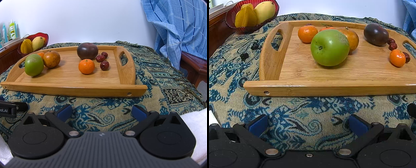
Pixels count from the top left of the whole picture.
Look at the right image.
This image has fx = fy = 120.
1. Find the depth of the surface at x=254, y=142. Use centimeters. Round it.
6cm
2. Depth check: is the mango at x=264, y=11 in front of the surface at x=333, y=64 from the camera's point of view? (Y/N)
N
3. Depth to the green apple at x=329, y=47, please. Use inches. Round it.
6in
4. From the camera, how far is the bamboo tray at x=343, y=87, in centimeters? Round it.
15cm
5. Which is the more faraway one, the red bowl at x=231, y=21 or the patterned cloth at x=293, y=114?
the red bowl
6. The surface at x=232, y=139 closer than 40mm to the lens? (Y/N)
N
